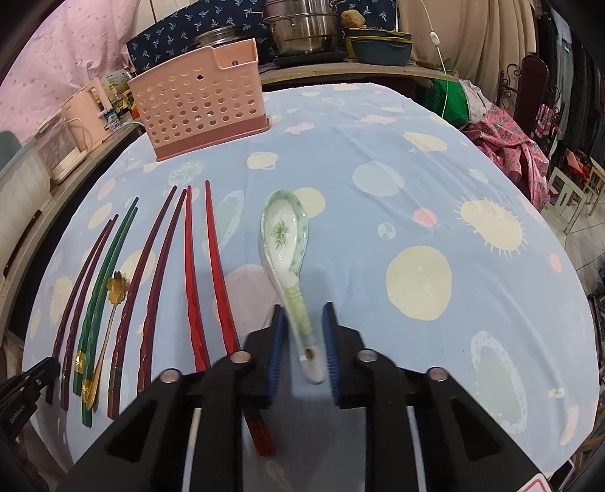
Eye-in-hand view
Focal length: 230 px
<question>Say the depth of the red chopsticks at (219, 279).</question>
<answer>14.9 centimeters.</answer>
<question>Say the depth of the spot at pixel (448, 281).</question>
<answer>12.6 centimeters.</answer>
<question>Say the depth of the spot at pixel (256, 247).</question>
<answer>16.2 centimeters.</answer>
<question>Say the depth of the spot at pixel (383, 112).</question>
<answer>29.8 centimeters.</answer>
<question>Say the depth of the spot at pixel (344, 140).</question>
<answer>24.0 centimeters.</answer>
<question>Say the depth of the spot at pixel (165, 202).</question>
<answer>21.8 centimeters.</answer>
